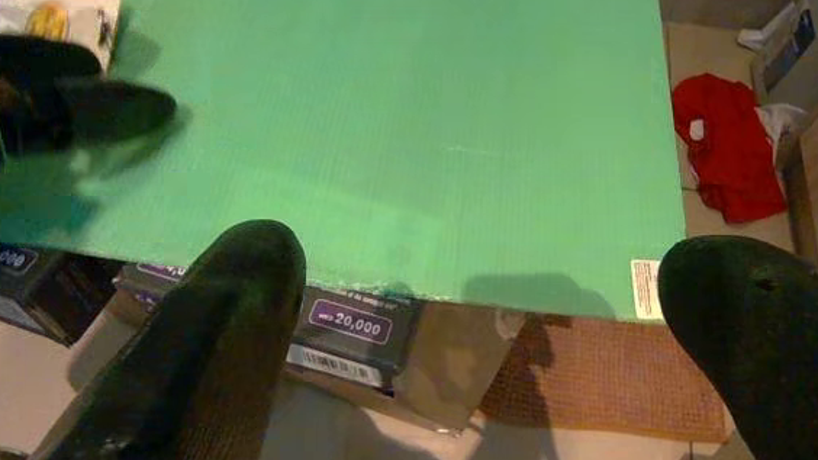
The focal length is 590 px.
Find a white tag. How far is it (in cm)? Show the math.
Location: (643, 269)
Edges: (644, 259), (648, 319)
Size in pixels = √((648 - 644)² + (319 - 259)²) = 60 px
Real size ≈ 2.7 cm
Depth = focal length · real size / size in pixels = 590 · 2.7 / 60 = 26.6 cm
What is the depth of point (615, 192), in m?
0.28
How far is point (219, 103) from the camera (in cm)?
29.1
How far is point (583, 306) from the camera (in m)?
0.25
